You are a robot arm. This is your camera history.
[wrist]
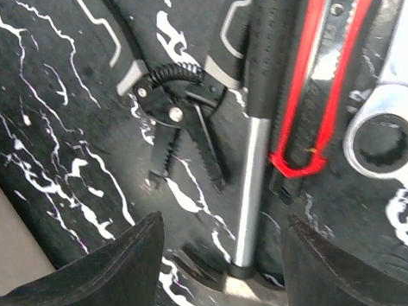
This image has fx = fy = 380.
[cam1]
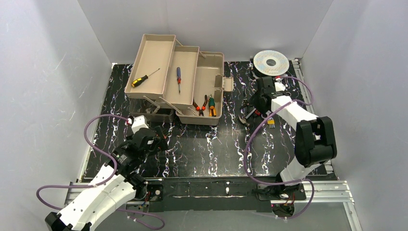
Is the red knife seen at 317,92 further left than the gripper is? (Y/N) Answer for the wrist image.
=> N
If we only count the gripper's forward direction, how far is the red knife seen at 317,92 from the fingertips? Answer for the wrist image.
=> 6.0 cm more.
